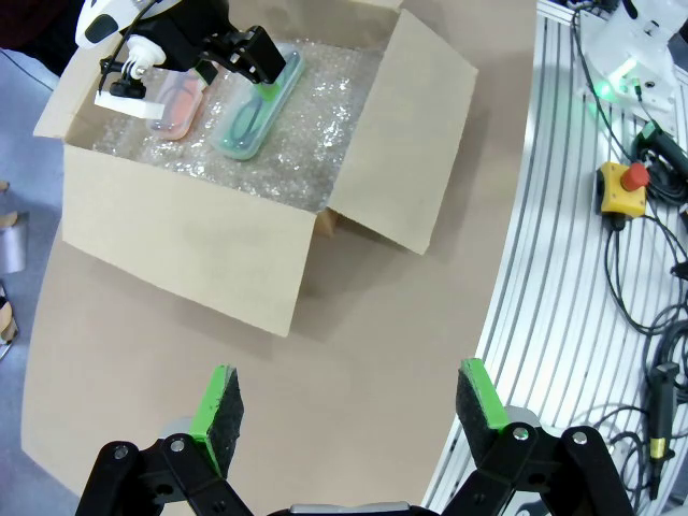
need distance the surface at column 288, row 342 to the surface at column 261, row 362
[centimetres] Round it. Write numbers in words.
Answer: Four centimetres
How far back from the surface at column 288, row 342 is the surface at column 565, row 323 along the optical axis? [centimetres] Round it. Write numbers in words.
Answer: Eleven centimetres
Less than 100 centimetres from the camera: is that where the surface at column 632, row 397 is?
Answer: Yes
